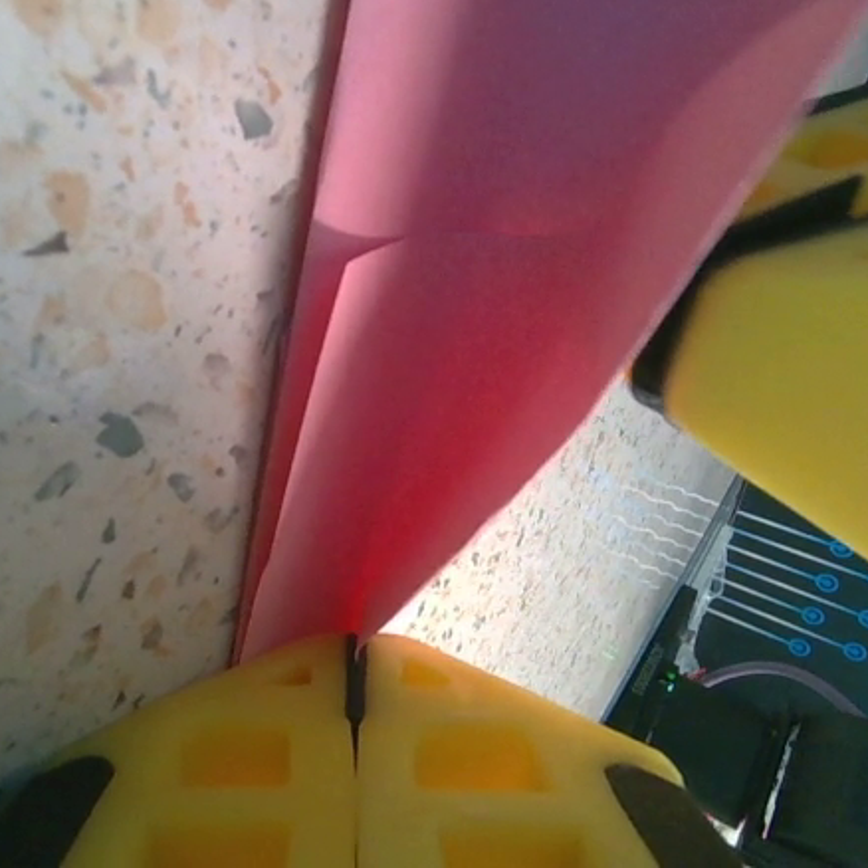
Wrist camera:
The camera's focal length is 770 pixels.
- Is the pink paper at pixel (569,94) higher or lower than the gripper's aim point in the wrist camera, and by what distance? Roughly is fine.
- up by 7 cm
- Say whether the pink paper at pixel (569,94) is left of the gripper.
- no
